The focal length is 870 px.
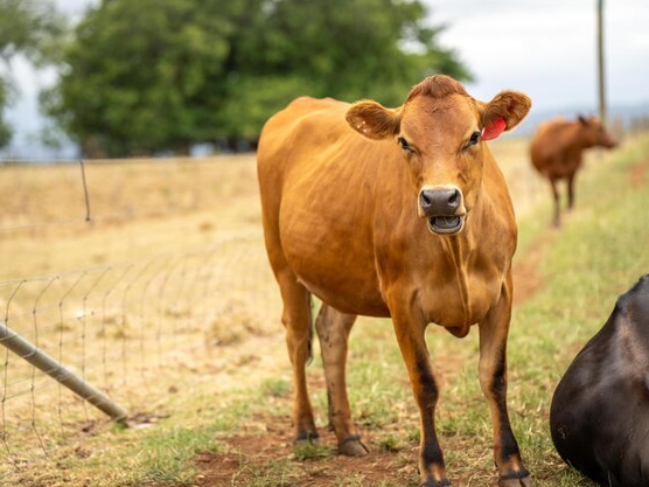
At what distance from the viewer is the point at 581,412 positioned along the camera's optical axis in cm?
408

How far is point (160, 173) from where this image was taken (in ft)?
75.5

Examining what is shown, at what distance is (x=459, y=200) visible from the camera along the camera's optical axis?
3.71 metres

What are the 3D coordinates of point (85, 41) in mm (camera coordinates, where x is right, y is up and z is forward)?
(-10422, 8817, 38170)

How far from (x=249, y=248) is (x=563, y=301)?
7137 millimetres

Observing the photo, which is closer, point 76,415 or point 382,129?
point 382,129

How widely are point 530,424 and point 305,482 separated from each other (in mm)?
1333

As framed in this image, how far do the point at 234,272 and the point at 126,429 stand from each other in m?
6.15

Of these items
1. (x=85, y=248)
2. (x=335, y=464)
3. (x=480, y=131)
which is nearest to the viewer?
(x=480, y=131)

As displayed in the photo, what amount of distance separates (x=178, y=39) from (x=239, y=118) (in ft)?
13.1

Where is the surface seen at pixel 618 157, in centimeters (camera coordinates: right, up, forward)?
(1093, 322, 3252)

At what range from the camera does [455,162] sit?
3919 millimetres

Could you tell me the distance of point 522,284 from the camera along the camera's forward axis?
10.1 metres

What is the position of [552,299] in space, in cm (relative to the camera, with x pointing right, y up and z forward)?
(221, -54, 846)

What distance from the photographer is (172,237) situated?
55.0 feet

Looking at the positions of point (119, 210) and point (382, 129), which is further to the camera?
point (119, 210)

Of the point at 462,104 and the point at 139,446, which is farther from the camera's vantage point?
the point at 139,446

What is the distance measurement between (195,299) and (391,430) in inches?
207

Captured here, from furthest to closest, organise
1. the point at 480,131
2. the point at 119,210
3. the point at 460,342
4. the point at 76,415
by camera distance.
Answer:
the point at 119,210 → the point at 460,342 → the point at 76,415 → the point at 480,131

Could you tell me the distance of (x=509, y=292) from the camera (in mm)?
4393

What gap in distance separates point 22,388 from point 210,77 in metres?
33.2

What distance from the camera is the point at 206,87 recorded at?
38.5 meters

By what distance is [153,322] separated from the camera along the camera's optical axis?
936 cm
